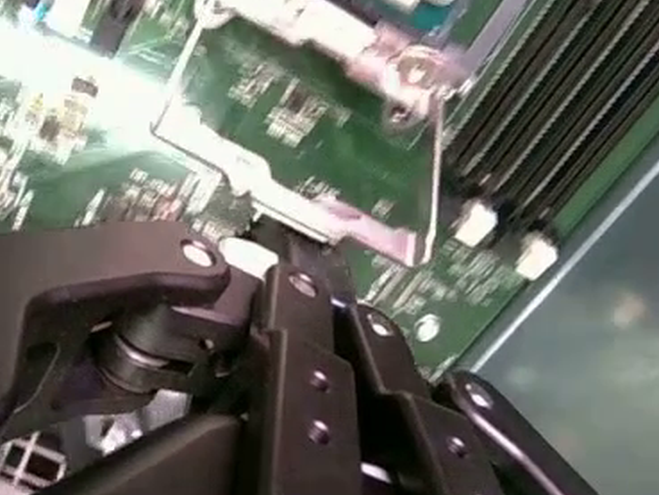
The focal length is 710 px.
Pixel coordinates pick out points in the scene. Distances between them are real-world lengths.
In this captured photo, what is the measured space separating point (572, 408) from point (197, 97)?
15.2 cm

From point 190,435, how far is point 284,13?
0.404 feet

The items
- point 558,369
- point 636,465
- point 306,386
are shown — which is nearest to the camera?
point 306,386

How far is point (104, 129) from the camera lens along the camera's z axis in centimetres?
19.1

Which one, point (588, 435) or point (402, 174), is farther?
point (588, 435)

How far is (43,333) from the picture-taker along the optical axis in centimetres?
9.0

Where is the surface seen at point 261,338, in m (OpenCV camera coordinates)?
(-0.010, 0.014, 0.105)

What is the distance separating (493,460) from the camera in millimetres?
116

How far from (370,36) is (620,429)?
156 millimetres

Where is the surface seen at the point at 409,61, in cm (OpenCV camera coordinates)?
(2.0, -4.6, 18.4)

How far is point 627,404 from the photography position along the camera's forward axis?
0.784ft

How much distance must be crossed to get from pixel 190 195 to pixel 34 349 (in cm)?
11.3

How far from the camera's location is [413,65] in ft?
0.608

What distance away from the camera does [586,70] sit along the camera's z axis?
19.2 centimetres

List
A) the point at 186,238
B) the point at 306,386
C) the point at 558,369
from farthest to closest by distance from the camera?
the point at 558,369 → the point at 186,238 → the point at 306,386

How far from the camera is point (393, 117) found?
197 mm

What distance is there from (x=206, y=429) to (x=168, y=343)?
0.087 feet

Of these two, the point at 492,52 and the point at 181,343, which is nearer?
the point at 181,343

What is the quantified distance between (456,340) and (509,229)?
0.161 ft

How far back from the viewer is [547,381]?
0.228 meters

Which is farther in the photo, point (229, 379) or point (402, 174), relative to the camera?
point (402, 174)

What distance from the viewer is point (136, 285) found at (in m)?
0.101

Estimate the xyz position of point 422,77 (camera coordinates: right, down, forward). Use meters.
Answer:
(0.023, -0.043, 0.187)
